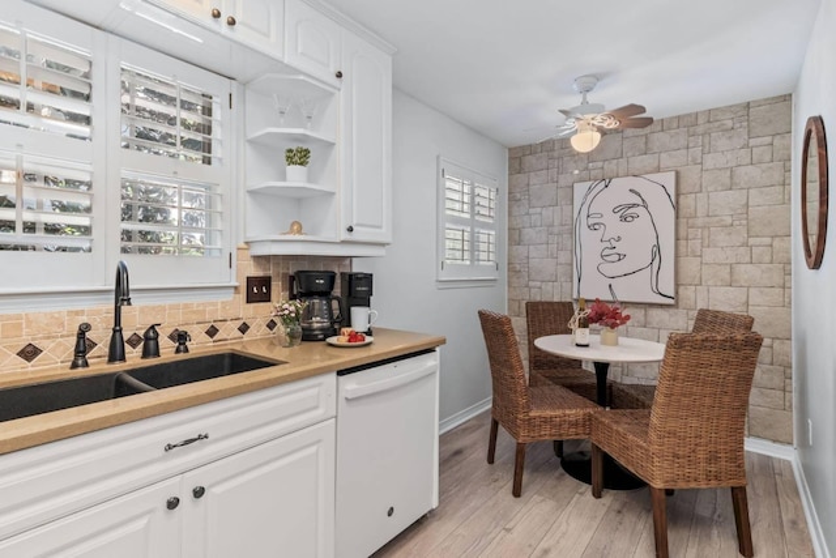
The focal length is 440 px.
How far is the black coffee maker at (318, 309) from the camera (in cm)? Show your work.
Edges: (315, 270), (315, 340)
Real size ≈ 35.8 cm
Size in pixels = 340 − 270 = 70 px
Distance from the camera = focal length × real size / size in pixels = 440 × 35.8 / 70 = 225.0 cm
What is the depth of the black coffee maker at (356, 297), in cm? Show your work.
Edges: (351, 271), (351, 326)
Real size ≈ 29.8 cm
Size in pixels = 326 − 271 = 55 px
Distance from the camera = focal length × real size / size in pixels = 440 × 29.8 / 55 = 238.4 cm
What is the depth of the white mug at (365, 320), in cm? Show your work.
Edges: (363, 306), (363, 332)
Real size ≈ 14.2 cm
Size in pixels = 332 − 306 = 26 px
Distance from the camera = focal length × real size / size in pixels = 440 × 14.2 / 26 = 240.3 cm
